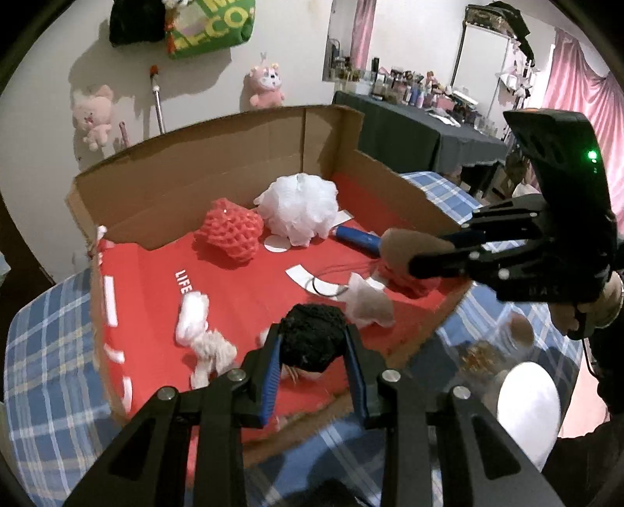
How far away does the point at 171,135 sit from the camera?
0.604ft

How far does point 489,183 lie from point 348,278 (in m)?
1.96

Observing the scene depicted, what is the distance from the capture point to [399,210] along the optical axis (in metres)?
0.30

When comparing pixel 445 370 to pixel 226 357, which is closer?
pixel 226 357

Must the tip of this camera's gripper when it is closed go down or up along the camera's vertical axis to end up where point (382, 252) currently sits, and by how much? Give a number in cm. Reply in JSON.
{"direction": "up", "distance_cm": 4.8}

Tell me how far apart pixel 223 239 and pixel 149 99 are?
0.96 metres

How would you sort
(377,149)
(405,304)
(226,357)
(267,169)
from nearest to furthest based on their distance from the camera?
(226,357) → (405,304) → (267,169) → (377,149)

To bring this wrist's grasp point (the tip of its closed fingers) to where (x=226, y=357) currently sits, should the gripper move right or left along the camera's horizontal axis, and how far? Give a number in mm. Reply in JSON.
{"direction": "left", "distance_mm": 65}

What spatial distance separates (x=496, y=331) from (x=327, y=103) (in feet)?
4.38

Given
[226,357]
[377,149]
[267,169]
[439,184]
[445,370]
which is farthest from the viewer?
[377,149]

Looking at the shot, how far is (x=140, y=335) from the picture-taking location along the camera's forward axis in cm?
17.1

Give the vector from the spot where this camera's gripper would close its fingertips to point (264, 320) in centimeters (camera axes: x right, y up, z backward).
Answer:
(-4.5, -1.3, -8.9)

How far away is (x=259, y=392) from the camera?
0.07 metres

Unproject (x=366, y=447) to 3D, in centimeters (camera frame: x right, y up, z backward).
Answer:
(4.4, -14.5, -15.3)

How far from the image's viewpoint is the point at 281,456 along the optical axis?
0.14m

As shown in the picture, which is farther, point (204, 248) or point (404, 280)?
point (204, 248)

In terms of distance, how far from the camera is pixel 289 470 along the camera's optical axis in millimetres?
136

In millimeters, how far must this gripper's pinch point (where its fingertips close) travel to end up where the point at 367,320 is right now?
102

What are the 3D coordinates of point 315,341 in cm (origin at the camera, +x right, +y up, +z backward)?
(0.1, -3.2, -10.6)

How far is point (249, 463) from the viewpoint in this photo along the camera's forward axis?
4.37 inches

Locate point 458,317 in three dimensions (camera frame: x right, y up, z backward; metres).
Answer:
(0.172, -0.056, -0.241)

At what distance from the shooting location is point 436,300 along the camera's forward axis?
0.25m

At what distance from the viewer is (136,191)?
19.7 cm

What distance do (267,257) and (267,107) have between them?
95.1 cm

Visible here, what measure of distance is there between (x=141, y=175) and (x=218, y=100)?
930mm

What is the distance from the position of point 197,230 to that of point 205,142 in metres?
0.12

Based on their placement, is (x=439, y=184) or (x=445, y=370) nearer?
(x=445, y=370)
